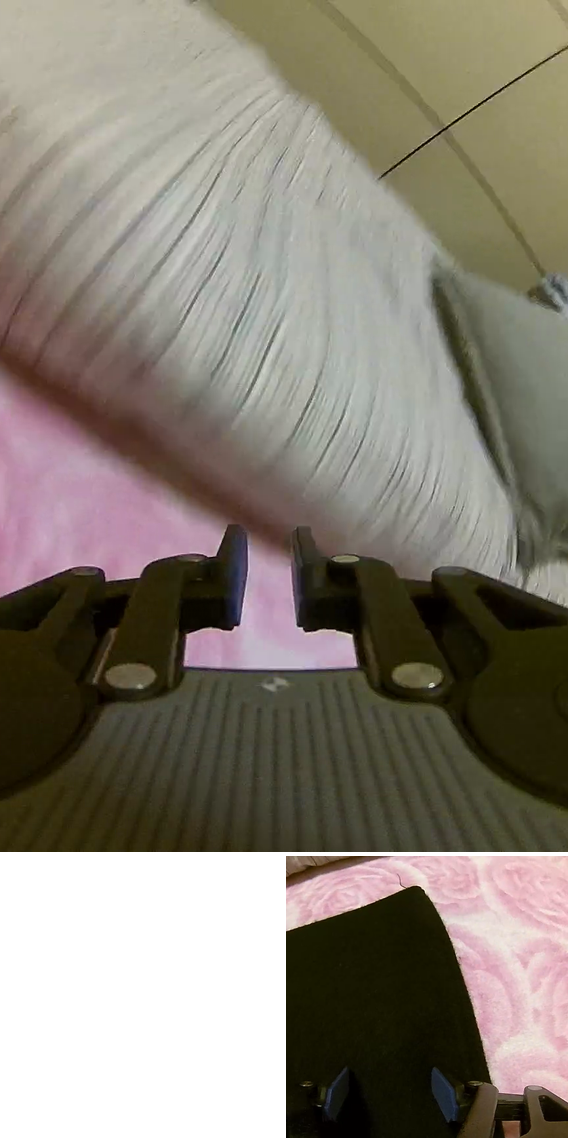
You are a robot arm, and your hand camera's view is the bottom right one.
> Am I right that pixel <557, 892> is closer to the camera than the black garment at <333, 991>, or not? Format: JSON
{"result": false}
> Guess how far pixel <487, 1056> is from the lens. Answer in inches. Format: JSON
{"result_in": 6.0}
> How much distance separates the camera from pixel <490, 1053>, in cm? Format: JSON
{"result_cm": 15.4}
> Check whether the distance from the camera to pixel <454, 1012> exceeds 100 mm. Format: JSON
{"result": true}
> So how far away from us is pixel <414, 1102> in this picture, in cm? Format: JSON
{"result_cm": 12.3}
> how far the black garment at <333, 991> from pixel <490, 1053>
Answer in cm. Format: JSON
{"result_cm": 10.0}
